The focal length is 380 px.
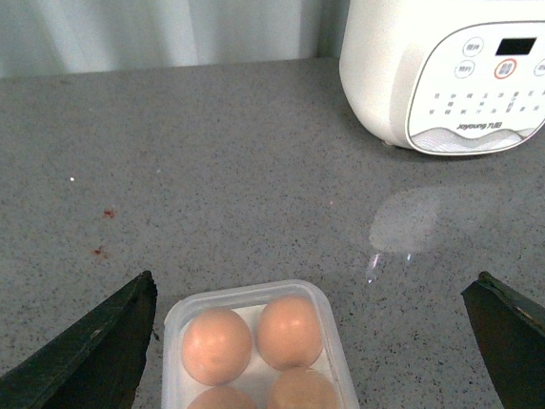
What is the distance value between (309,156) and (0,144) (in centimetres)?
34.5

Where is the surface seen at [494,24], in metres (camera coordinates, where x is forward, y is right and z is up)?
(0.295, 0.175, 0.142)

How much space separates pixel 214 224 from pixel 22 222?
17.3 centimetres

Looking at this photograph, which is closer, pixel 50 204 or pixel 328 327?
pixel 328 327

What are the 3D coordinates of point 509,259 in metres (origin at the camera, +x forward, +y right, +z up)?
(0.317, 0.201, -0.047)

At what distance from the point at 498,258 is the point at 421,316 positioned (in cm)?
9.7

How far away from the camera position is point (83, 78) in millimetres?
535

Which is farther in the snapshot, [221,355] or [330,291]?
[330,291]

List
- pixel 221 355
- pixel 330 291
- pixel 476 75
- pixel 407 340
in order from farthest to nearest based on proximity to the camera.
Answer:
pixel 476 75 → pixel 330 291 → pixel 407 340 → pixel 221 355

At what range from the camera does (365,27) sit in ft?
1.209

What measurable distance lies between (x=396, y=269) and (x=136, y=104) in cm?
37.5

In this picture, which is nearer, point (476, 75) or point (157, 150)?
point (476, 75)

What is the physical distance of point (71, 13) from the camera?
48.9 centimetres

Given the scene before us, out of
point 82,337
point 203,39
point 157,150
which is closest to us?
point 82,337

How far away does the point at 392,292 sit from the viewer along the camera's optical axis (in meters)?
0.294

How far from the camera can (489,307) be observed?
0.091m

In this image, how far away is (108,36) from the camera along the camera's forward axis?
515mm

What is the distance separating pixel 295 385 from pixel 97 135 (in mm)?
367

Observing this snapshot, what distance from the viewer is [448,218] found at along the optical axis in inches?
13.78

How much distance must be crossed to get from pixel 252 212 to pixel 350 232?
0.091m

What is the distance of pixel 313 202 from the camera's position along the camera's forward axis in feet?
1.191

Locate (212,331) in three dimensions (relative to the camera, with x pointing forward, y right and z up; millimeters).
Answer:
(208, -33, -69)

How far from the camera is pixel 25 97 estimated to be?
499 mm
